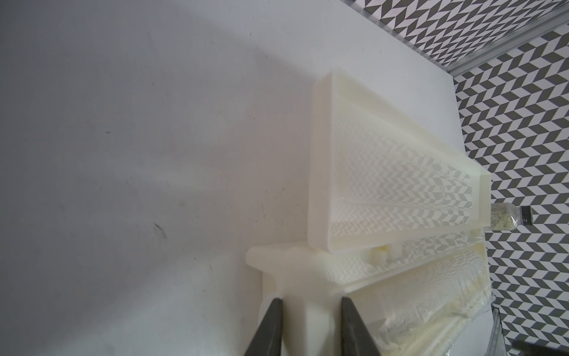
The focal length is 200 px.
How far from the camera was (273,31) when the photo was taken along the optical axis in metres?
0.21

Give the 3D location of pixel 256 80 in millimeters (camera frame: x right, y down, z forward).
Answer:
(-32, -89, 186)

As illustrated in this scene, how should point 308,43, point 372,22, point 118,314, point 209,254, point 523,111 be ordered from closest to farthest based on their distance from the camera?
point 118,314
point 209,254
point 308,43
point 372,22
point 523,111

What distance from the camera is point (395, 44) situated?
1.392ft

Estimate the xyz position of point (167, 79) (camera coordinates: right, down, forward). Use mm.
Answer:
(-85, -67, 137)

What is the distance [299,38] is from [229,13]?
8.8cm

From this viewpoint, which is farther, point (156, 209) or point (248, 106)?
point (248, 106)

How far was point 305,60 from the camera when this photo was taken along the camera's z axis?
237 millimetres

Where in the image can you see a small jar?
(498, 217)

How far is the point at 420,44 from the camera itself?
46.4 centimetres

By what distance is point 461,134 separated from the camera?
64.5 cm

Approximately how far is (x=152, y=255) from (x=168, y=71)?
115mm

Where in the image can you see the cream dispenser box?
[384, 184]

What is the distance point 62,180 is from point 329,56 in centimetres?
28.8

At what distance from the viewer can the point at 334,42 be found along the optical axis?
0.28 metres

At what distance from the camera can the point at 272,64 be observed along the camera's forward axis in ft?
0.66

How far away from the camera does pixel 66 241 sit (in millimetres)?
99

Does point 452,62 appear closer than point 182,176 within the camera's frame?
No

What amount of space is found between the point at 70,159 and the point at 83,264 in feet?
0.17
